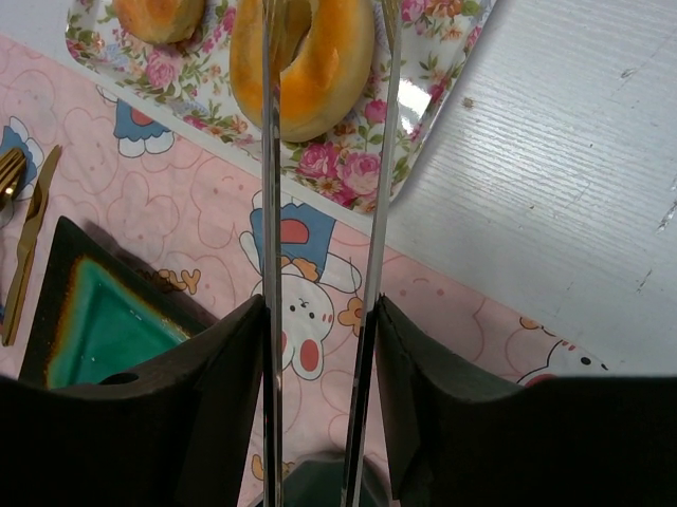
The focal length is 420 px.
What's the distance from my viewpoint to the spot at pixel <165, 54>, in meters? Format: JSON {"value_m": 0.298}
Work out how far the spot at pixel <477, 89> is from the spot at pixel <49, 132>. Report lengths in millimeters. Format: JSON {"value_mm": 358}
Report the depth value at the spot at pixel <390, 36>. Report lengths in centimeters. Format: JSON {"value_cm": 23.2}
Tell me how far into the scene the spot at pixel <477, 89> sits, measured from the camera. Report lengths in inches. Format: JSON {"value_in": 8.7}
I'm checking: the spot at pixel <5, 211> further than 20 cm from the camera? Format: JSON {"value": true}
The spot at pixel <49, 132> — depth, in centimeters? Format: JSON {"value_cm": 36.0}
